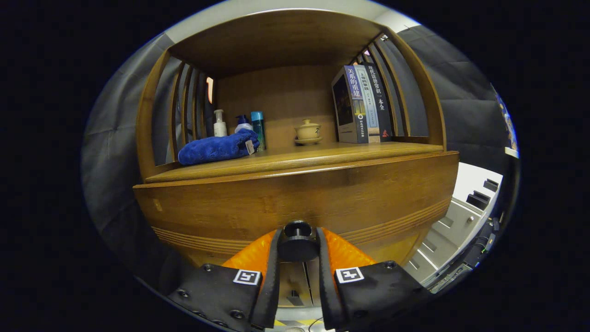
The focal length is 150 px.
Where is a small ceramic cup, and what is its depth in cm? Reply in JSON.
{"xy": [308, 130], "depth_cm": 46.1}
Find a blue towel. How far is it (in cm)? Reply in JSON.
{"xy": [212, 149], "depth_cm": 28.7}
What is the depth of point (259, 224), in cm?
15.7
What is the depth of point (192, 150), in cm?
28.6
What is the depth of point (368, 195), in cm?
15.9
